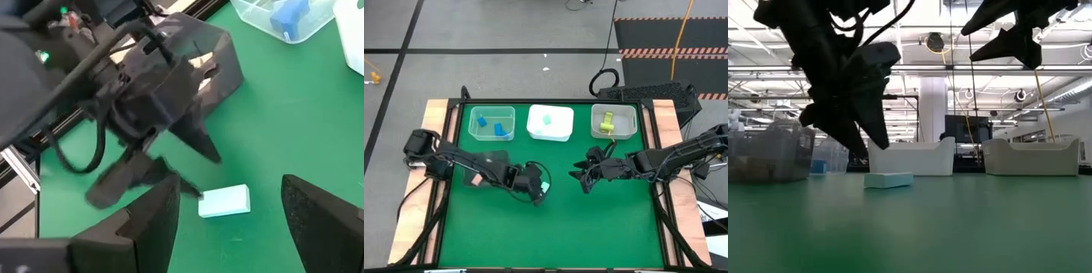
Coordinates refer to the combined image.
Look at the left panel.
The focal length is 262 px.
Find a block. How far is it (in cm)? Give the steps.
Position in the image: (224, 201)
Edge pixels: (222, 188), (225, 214)
Size in the image = √((225 - 222)² + (214 - 188)²) = 26 px
Actual size ≈ 3.2 cm
Depth = focal length × actual size / size in the image = 262 × 3.2 / 26 = 32.2 cm
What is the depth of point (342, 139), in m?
0.295
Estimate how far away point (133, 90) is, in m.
0.226
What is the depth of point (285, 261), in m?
0.259
